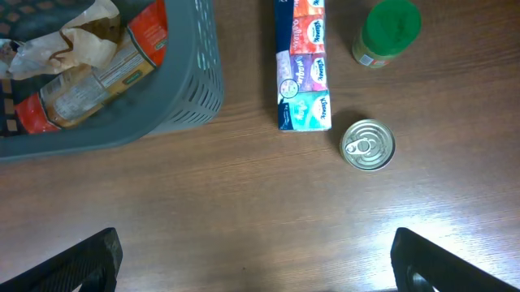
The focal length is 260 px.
I need to know which is nearer the camera, the green lid near [389, 33] or the tin can near [367, 144]. Format: JSON Answer: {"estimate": "green lid"}
Measured side to side, is the tin can near [367, 144] larger than 2 inches? Format: JSON Answer: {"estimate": true}
Work out how far the tissue pack near [302, 65] is from the camera's viewpoint. Use inches. A rough figure will do. Format: JSON Answer: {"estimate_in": 15}
